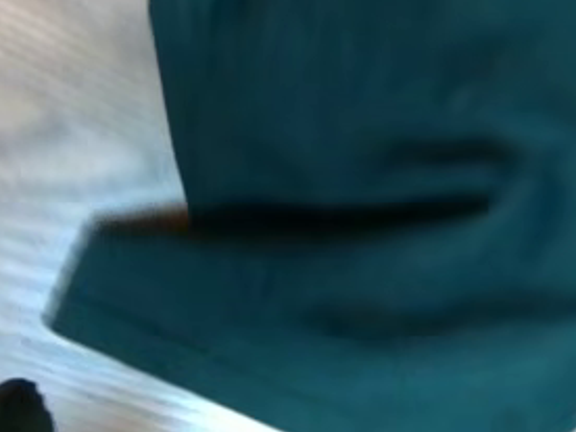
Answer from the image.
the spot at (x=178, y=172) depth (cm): 20.3
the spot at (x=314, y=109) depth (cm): 19.0
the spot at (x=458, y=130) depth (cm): 18.7
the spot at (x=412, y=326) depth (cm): 21.4
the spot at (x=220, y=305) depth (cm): 21.9
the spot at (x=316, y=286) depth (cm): 21.2
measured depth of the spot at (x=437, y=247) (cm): 20.2
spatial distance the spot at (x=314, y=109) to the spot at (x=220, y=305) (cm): 7.1
